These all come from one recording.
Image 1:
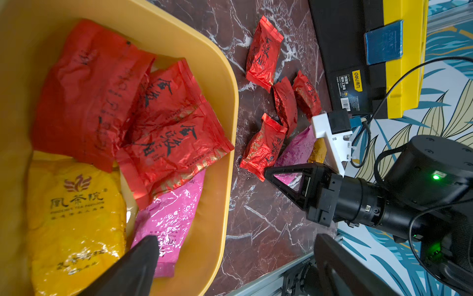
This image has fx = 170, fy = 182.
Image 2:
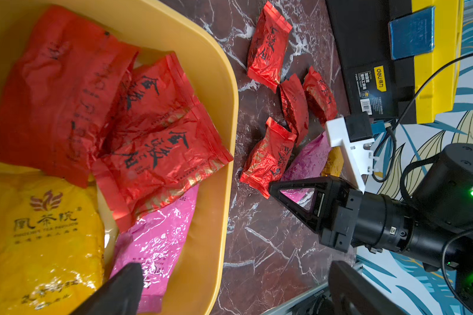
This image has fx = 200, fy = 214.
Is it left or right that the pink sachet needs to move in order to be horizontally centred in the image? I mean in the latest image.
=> right
